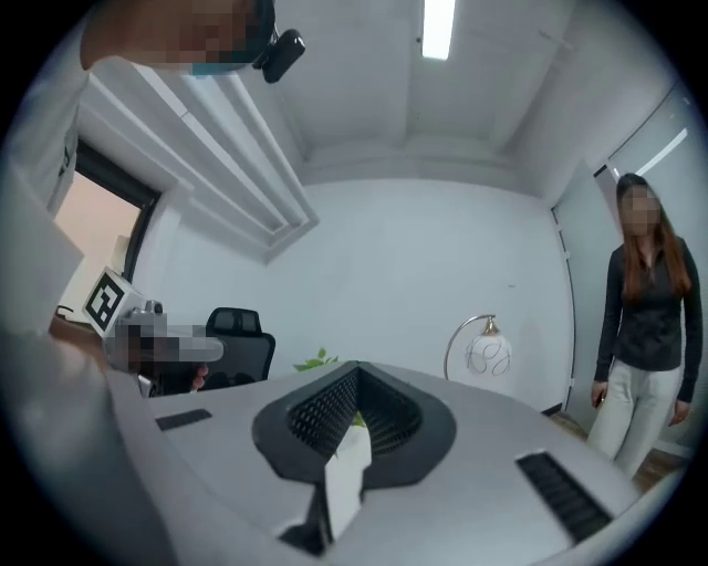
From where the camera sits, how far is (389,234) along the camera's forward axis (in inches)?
56.26

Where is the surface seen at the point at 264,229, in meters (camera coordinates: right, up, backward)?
(-0.913, 0.509, -1.479)

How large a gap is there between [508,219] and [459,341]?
1.35 metres

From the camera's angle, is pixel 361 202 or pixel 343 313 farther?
pixel 361 202

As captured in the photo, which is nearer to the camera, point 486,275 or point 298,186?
point 298,186

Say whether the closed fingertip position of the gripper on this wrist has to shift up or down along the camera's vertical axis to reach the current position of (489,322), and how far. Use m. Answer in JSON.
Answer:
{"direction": "down", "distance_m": 0.061}

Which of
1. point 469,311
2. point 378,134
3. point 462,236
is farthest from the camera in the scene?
point 378,134

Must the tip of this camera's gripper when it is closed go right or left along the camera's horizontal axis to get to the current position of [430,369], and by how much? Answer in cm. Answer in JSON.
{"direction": "right", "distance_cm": 56.5}

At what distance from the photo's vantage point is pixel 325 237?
4.948 ft

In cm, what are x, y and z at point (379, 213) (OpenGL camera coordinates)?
(20.4, 62.9, -149.1)

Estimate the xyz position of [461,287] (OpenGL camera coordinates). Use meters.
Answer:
(0.854, -0.056, -1.251)

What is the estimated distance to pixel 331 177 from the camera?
1.81 metres

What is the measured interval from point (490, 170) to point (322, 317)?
2.69m

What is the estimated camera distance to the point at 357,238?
1.46m

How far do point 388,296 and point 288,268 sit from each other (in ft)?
3.11

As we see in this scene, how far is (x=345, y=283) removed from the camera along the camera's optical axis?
1.38 meters

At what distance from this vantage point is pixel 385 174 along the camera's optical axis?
174.6 cm

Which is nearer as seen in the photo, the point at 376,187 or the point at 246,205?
the point at 246,205

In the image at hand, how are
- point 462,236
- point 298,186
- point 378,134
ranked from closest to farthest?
point 298,186 → point 462,236 → point 378,134

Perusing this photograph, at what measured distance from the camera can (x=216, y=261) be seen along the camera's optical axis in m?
0.98

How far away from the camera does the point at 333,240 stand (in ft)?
4.89

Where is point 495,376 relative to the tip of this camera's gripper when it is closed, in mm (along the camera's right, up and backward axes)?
(343, -182, -203)

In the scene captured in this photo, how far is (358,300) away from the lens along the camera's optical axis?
4.382 feet

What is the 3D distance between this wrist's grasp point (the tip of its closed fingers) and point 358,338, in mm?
1226

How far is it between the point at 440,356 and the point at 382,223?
122.1cm

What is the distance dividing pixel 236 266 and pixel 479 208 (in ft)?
7.53

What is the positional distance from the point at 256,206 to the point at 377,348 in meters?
1.59
